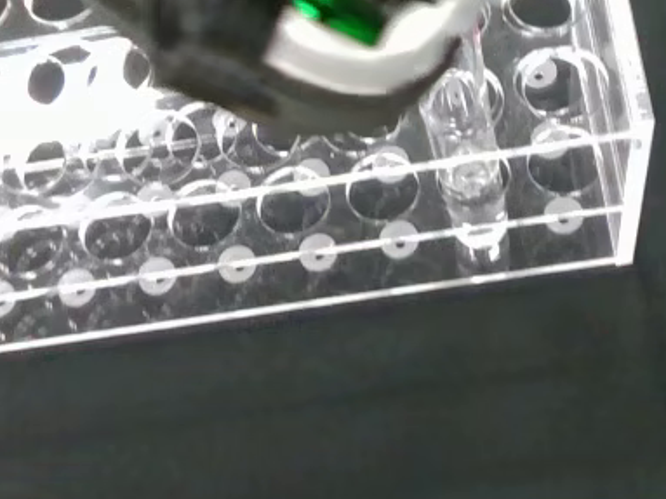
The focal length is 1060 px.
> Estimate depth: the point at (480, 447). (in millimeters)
283 mm or so.
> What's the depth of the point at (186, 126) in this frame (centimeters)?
29.6 cm or so.
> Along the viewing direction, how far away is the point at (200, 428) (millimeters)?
It's 301 mm away.
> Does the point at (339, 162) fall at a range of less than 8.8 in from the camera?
No
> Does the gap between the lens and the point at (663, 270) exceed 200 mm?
Yes
